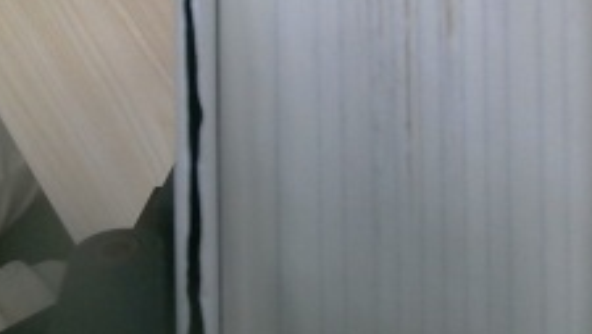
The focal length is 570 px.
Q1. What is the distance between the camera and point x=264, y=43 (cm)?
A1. Approx. 6.0 centimetres.

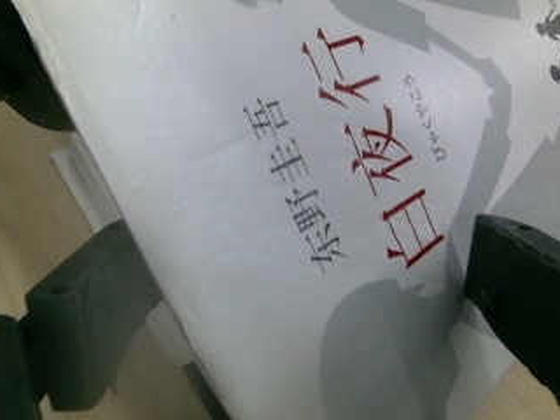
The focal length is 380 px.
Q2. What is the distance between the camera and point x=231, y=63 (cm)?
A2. Approx. 7.0 centimetres.

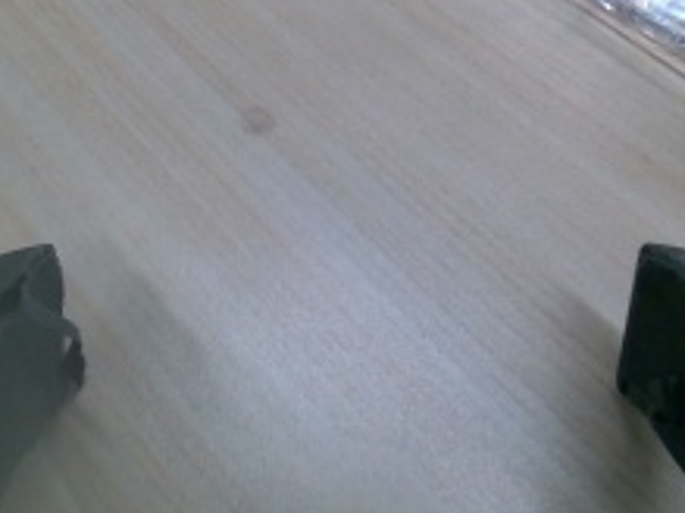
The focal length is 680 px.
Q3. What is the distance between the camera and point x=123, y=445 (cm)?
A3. Approx. 9.5 centimetres.

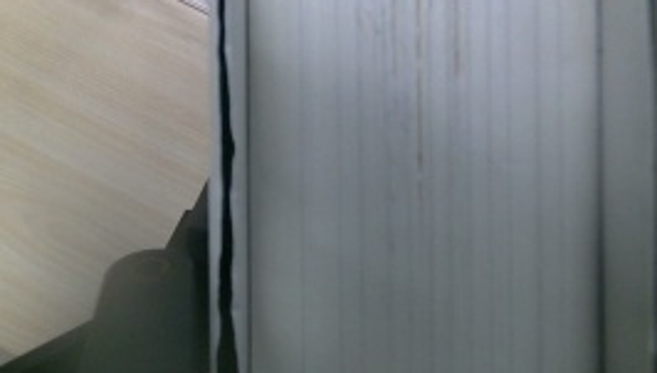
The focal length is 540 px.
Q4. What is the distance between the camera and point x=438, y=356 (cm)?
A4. Approx. 6.4 centimetres.

